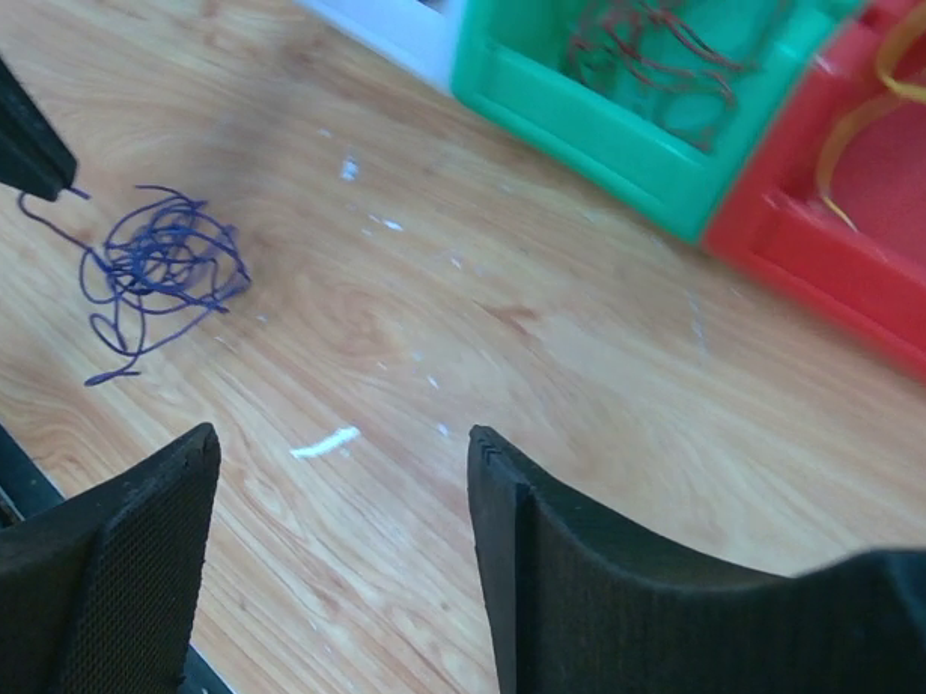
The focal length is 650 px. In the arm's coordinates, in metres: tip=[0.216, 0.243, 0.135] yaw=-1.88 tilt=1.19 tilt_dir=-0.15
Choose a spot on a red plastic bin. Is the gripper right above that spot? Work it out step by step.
Red plastic bin: pixel (880, 277)
Spot straight below the gripper: (473, 491)
Offset right in the picture ≈ 0.135 m
Offset up in the picture ≈ 0.055 m
Picture right, in the arm's axes = (cos(yaw), sin(yaw)) = (cos(-1.88), sin(-1.88)) = (-0.304, -0.953)
Picture up, in the arm's axes = (-sin(yaw), cos(yaw)) = (0.953, -0.304)
Move = offset right × picture right + offset up × picture up = 0.135 × (-0.304, -0.953) + 0.055 × (0.953, -0.304) = (0.011, -0.145) m
New position = tip + move = (0.216, 0.243) + (0.011, -0.145) = (0.227, 0.098) m
Length of the move = √(0.011² + (-0.145)²) = 0.145 m
Lined up (within 0.02 m)? 0.145 ≥ 0.02, so no
